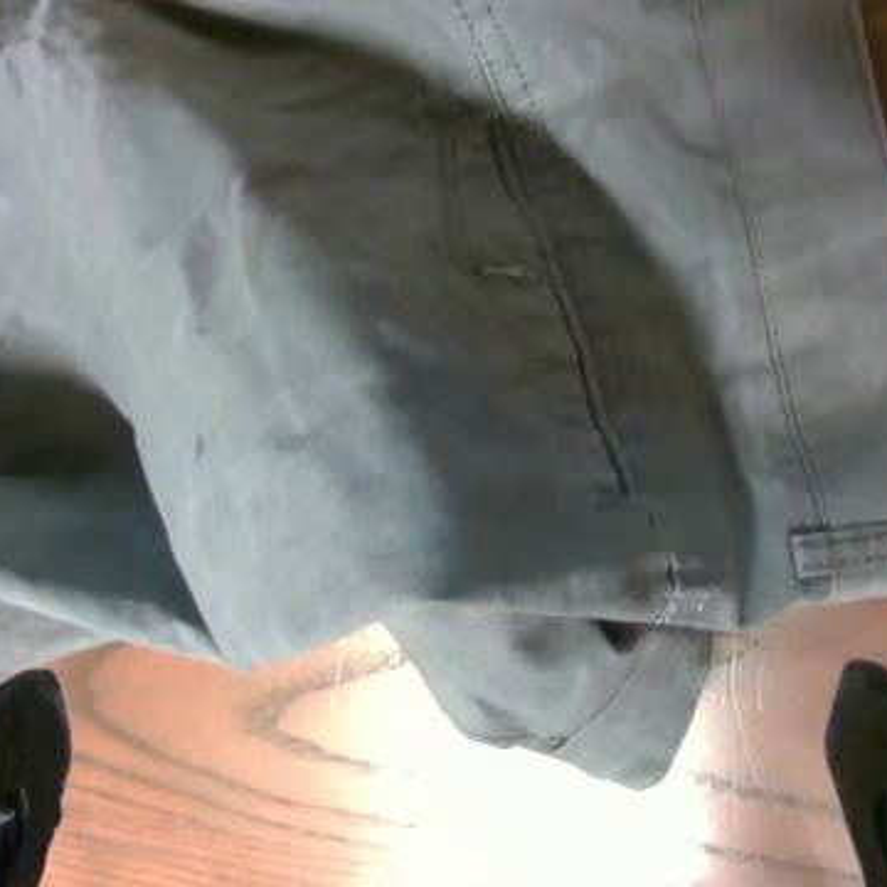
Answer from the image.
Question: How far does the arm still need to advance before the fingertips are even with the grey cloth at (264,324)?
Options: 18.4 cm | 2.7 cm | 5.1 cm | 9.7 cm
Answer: 9.7 cm

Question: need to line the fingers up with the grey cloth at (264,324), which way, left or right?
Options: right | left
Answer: left

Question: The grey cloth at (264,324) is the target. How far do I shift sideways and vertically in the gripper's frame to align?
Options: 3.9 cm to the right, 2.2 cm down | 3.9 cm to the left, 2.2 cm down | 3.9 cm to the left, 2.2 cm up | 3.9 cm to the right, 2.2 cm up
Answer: 3.9 cm to the left, 2.2 cm up

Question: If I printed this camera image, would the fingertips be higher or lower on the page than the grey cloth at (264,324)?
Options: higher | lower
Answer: lower

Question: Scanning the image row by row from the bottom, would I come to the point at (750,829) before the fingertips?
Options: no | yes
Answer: yes

